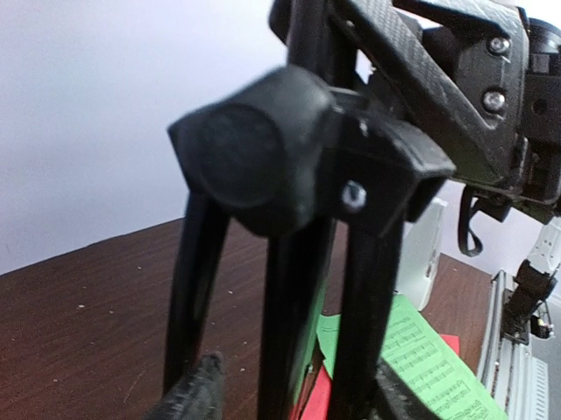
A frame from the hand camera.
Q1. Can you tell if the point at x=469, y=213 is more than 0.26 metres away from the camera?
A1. no

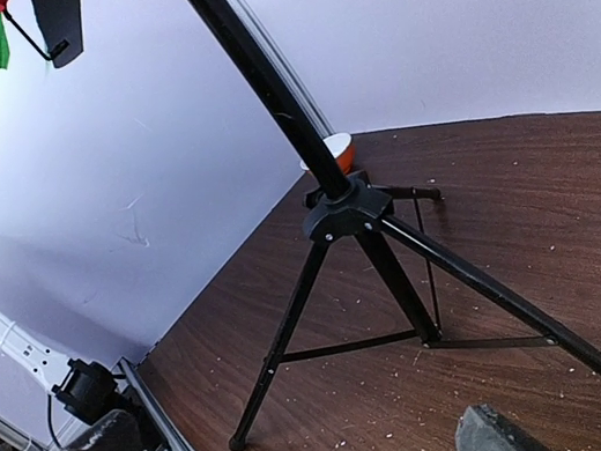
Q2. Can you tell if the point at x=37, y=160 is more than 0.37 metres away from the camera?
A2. yes

